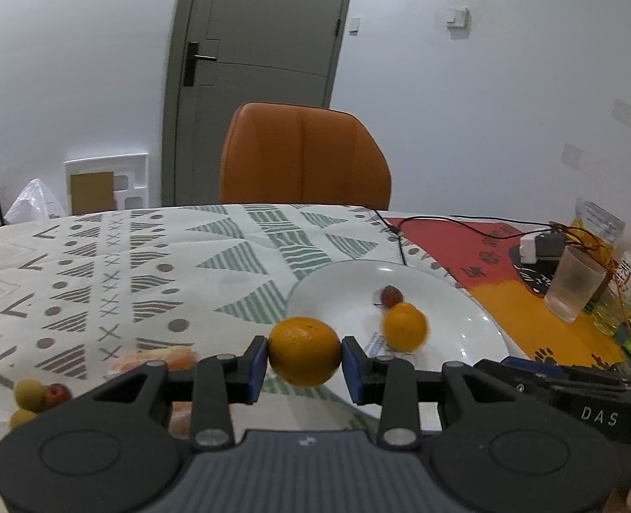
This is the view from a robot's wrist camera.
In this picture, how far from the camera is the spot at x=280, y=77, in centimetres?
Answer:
The spot at x=280, y=77 sits about 146.6 centimetres away.
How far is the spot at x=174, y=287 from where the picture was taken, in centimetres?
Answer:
29.3 centimetres or so.
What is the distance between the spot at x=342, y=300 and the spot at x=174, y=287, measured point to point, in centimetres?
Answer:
Estimated: 16.6 centimetres.
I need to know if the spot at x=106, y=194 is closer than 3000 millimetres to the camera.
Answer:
yes
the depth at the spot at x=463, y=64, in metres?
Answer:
Looks like 0.847 metres.
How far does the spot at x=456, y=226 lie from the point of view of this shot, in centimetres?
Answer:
Somewhere near 63.5 centimetres.
